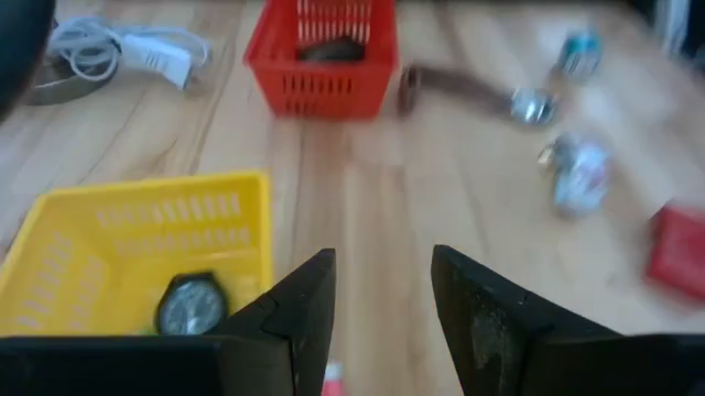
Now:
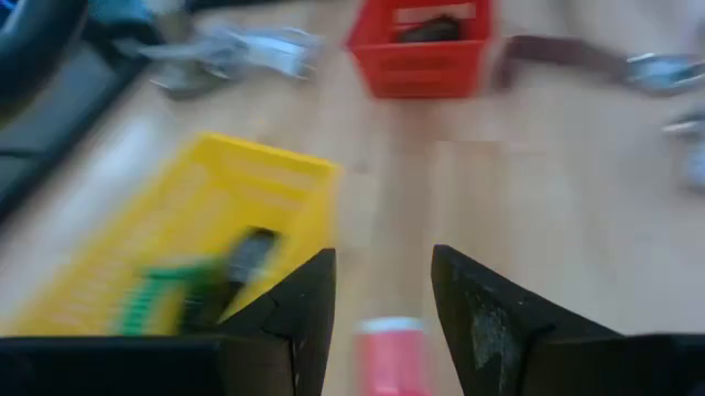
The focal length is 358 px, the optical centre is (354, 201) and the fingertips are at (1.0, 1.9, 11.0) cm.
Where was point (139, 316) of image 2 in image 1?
out of view
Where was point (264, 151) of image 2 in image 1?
[153, 186]
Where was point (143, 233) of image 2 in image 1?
out of view
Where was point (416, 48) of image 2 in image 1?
[321, 69]
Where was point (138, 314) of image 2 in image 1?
out of view
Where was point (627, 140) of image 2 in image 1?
[510, 169]
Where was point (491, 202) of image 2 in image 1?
[400, 227]
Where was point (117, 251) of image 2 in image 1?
out of view
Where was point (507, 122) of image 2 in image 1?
[408, 147]
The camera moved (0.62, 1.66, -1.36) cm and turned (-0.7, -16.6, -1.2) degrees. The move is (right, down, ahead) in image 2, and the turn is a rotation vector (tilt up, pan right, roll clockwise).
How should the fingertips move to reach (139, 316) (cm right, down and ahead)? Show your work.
Match in image 1: out of view, so can't triangulate
Depth ≈ 17.4 cm
Right of the camera ≈ -10.6 cm
Down from the camera ≈ 5.6 cm
From the fingertips = (right, down, depth) − fingertips = (-10.6, 5.6, 17.4) − (1.0, 1.9, 11.0) = (-11.6, 3.7, 6.4) cm
Between the fingers? no
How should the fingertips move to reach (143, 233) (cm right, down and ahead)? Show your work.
Match in image 1: out of view, so can't triangulate
Depth ≈ 21.7 cm
Right of the camera = (x − centre x) × depth ÷ focal length = (143 − 354) × 21.7 ÷ 358 = -12.8 cm
Down from the camera = (y − centre y) × depth ÷ focal length = (233 − 201) × 21.7 ÷ 358 = 1.9 cm
From the fingertips = (right, down, depth) − fingertips = (-12.8, 1.9, 21.7) − (1.0, 1.9, 11.0) = (-13.8, 0.0, 10.7) cm
Between the fingers? no
